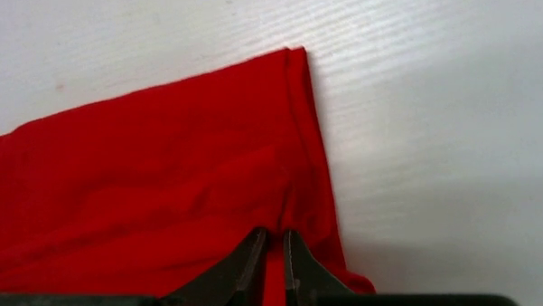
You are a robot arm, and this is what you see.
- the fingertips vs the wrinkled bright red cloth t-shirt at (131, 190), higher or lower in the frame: lower
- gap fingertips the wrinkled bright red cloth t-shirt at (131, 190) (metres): 0.092
